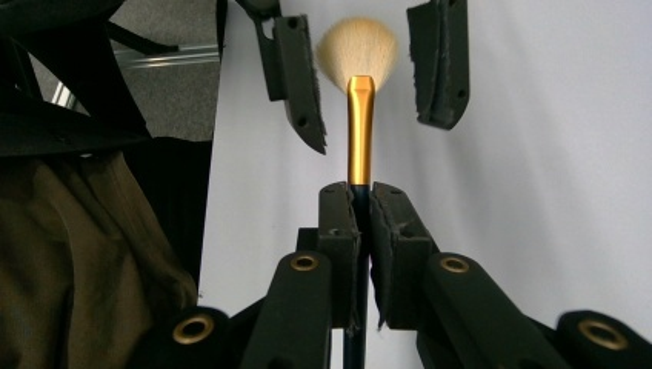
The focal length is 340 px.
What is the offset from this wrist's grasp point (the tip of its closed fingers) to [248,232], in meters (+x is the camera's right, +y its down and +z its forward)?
(-0.057, 0.024, 0.097)

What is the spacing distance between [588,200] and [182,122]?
1.03 metres

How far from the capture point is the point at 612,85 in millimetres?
235

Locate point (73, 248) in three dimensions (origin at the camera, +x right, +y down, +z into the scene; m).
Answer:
(-0.207, 0.052, 0.271)

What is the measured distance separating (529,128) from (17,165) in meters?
0.40

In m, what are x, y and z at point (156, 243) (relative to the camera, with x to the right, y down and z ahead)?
(-0.162, 0.057, 0.319)

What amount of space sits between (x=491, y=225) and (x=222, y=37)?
0.26 m

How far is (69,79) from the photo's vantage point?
0.35 meters

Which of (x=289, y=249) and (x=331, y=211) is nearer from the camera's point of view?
(x=331, y=211)

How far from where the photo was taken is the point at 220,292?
0.639 feet

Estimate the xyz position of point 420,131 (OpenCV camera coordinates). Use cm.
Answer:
(6.6, -3.7, 23.1)

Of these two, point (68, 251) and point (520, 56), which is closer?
point (520, 56)

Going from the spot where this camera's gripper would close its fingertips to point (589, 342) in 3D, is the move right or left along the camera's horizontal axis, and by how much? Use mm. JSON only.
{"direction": "right", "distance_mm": 32}

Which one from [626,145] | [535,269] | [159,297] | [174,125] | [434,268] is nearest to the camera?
[434,268]

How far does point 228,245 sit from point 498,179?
0.574 ft

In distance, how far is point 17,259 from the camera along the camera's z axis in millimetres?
251

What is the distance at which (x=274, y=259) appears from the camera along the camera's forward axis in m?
0.20

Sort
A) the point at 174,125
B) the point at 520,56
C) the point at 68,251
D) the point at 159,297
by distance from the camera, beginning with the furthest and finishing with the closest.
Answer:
1. the point at 174,125
2. the point at 159,297
3. the point at 68,251
4. the point at 520,56

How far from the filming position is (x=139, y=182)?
33.0 centimetres

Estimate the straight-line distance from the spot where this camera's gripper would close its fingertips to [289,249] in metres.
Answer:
0.10

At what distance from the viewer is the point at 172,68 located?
1109 millimetres

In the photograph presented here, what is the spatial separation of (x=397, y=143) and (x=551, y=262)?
4.48 inches

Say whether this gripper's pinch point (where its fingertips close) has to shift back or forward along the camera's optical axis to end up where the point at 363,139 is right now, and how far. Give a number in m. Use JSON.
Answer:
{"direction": "back", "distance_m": 0.024}

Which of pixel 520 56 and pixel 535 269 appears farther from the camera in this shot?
pixel 520 56

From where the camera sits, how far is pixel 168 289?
0.31 m

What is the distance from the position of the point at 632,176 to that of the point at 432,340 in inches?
8.72

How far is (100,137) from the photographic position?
334 millimetres
